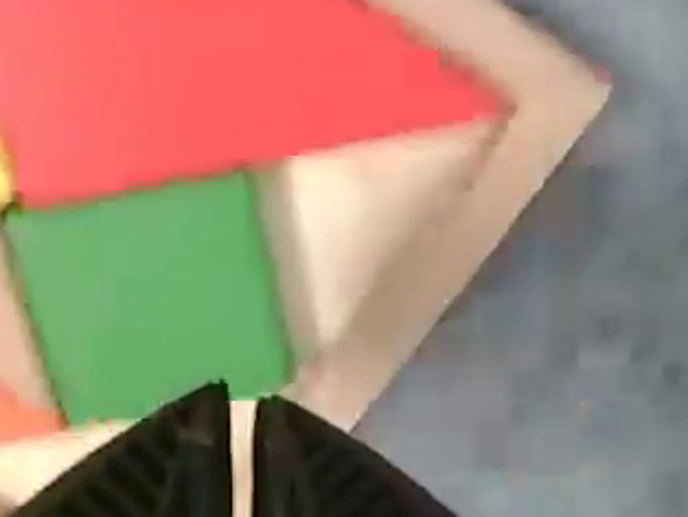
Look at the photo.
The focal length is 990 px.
the green square at pixel (145,294) range from camera (mm): 143
depth of the red triangle at pixel (145,20) (mm): 128
3D dist the green square at pixel (145,294) to the red triangle at pixel (145,20) (mm): 39
distance the square wooden tray at pixel (542,150) to the spot at (211,152) (mm): 46
farther from lens, the spot at (491,391) or the spot at (211,152): spot at (491,391)
the square wooden tray at pixel (542,150) camera distance (mm): 140
depth of the spot at (150,171) (mm): 135
